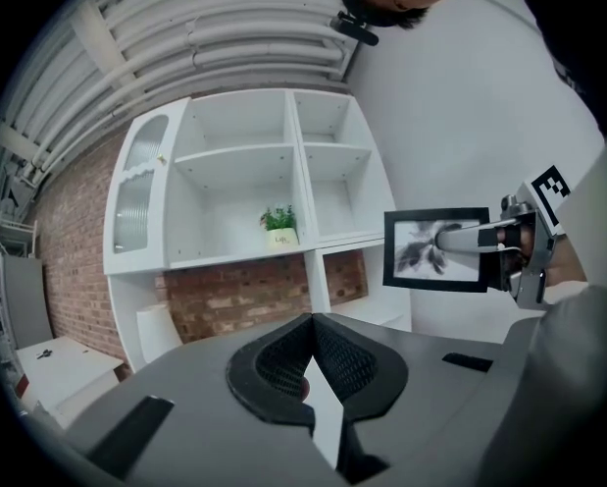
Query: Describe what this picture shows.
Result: A wide-angle view over a gripper's jaws shows a white shelving unit with a potted plant against a brick wall, and a second gripper on the right holding a black-framed picture.
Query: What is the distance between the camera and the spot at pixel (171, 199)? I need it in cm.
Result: 33.8 cm
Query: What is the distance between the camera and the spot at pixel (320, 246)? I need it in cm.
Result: 38.2 cm
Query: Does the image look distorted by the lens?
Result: Yes, it has a strong fisheye look with curved lines and dark corners.
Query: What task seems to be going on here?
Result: Someone appears to be using a gripper to move a black-framed picture, perhaps to place it on or near the shelves.
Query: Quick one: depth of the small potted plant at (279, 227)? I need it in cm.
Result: 51.0 cm
